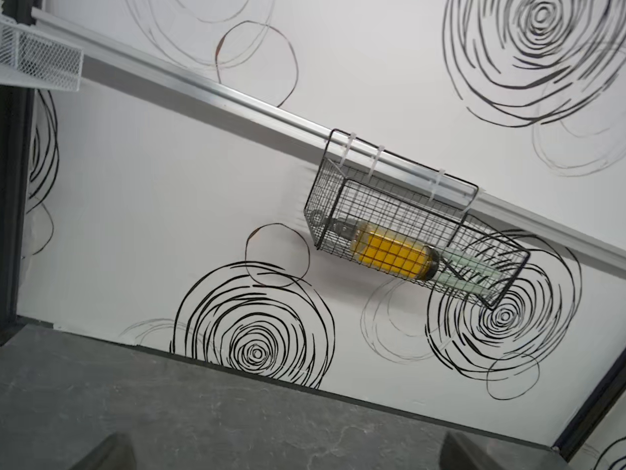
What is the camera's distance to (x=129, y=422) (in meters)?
0.42

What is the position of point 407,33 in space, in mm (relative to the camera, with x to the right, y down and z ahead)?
(136, -276, 523)

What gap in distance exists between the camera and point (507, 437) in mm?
781

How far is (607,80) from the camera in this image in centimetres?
58.7

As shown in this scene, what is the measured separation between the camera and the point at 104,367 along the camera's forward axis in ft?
1.59

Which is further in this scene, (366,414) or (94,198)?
(366,414)

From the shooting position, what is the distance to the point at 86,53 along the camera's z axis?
1.410 feet

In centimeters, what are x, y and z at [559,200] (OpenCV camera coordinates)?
(43.6, -5.5, 63.8)

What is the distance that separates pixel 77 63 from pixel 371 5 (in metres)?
0.40

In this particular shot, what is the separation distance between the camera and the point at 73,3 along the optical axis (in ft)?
1.48

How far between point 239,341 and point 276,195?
0.899 feet

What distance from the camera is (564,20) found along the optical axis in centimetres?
55.2

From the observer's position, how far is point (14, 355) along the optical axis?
17.34 inches

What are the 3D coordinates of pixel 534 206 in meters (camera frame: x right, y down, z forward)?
(0.392, -0.046, 0.633)

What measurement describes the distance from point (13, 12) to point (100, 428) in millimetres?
502

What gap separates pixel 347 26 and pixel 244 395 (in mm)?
565

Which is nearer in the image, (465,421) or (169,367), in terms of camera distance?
(169,367)

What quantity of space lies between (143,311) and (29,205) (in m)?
0.24

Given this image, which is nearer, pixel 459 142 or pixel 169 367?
pixel 169 367

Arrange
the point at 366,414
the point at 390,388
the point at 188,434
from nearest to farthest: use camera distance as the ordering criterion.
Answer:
the point at 188,434 → the point at 366,414 → the point at 390,388

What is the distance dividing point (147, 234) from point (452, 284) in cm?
48.4

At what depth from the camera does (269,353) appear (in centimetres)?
64.5

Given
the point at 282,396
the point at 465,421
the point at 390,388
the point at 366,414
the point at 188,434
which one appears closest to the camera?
the point at 188,434
